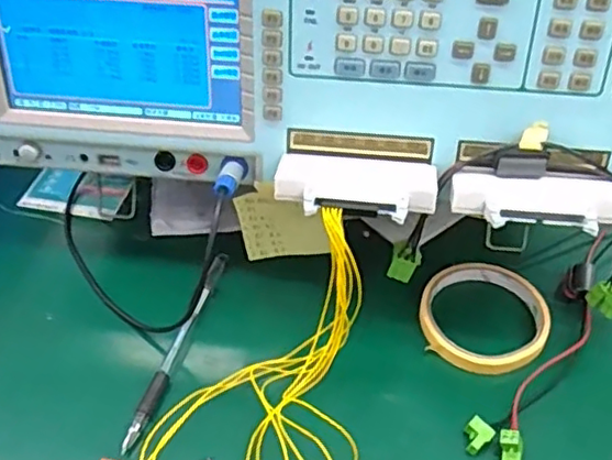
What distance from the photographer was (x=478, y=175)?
0.404m

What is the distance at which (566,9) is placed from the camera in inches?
14.36

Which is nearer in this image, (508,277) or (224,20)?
(224,20)

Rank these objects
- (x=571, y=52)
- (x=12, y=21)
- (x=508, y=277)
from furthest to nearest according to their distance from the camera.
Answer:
1. (x=508, y=277)
2. (x=12, y=21)
3. (x=571, y=52)

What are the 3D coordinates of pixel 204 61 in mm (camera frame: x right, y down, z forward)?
(-61, -102, 414)

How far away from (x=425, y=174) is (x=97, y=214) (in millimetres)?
283

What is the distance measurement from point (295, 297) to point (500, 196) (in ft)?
0.590

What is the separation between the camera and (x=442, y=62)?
388 mm

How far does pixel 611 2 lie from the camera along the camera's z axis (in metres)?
0.360

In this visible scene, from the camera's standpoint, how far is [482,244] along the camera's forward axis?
525 millimetres

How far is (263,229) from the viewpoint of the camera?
1.566 ft

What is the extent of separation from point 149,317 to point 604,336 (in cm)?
32.5

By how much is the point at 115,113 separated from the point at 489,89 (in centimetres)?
23.4

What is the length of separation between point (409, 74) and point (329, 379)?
19.6cm

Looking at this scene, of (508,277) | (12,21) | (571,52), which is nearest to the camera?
(571,52)

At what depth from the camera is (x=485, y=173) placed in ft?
1.332

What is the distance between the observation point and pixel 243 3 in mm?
387

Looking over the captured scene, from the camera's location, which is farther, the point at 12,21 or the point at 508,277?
the point at 508,277

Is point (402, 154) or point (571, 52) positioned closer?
point (571, 52)

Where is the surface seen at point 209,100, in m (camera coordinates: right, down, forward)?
(-0.060, -0.081, 0.426)

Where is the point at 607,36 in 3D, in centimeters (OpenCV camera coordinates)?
(16.5, -10.6, 36.9)

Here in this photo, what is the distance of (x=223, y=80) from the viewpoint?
0.420m

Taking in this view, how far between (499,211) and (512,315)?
115mm
